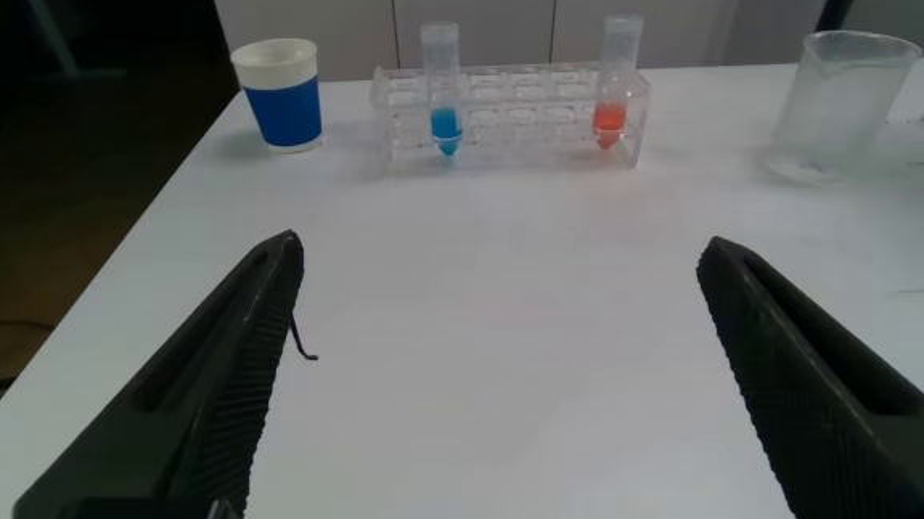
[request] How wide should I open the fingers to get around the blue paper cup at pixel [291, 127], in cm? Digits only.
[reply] 6.5
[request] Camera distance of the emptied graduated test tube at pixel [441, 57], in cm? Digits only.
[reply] 43.8
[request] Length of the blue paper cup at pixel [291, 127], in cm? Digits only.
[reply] 10.9
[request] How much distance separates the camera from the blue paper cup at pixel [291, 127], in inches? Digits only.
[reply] 19.6
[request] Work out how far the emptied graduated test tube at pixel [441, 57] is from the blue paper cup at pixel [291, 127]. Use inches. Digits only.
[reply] 6.4
